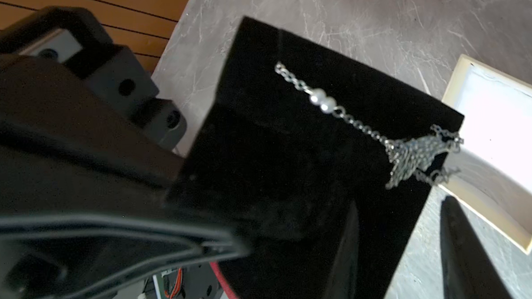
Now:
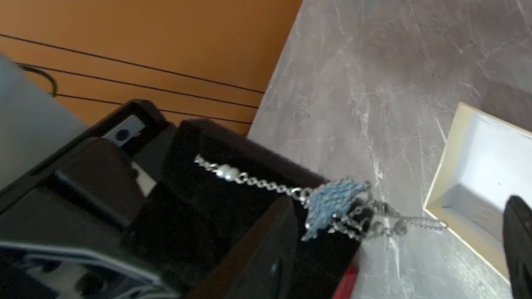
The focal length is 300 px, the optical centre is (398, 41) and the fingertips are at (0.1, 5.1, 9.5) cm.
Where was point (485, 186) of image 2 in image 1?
[474, 144]
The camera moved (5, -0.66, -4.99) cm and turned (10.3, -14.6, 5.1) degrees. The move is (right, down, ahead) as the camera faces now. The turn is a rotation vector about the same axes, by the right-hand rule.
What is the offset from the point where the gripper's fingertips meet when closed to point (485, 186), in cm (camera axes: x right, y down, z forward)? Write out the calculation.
In image 1: (474, 144)
Lens distortion: small
Without the rotation = (474, 144) rotated by (-10.3, 14.6, -5.1) degrees = (589, 213)
Disparity in x = 589 - 485 = 104 px
Pixels from centre = 589 - 398 = 191 px
Depth = (focal length * move right - pixels from centre * move ahead) / disparity = (300 * 5 - 191 * (-4.99)) / 104 = (1500 - (-953.09)) / 104 = 2453.09 / 104 = 23.6 cm
Right of the camera: about 6.9 cm
Down from the camera: about 10.6 cm
Offset = (right, down, depth) - fingertips = (6.9, 10.6, 23.6) - (0.1, 5.1, 9.5) = (6.8, 5.5, 14.1) cm
Between the fingers? no
